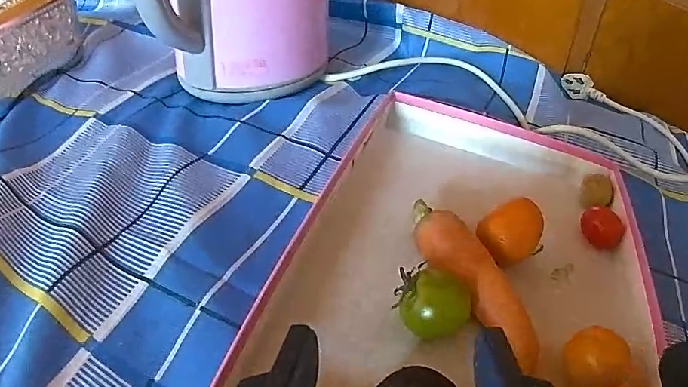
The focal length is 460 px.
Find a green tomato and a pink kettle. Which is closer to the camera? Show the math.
Green tomato: at (433, 308), depth ≈ 19.9 cm
Pink kettle: at (240, 11), depth ≈ 31.5 cm
Compare the depths: 19.9 < 31.5
Closer to the camera: green tomato
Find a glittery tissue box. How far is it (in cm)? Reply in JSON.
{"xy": [10, 59], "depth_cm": 31.6}
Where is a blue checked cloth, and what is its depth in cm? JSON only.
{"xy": [43, 281], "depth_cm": 19.5}
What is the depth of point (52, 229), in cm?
22.6
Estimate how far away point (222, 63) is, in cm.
33.8
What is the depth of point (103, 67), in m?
0.400
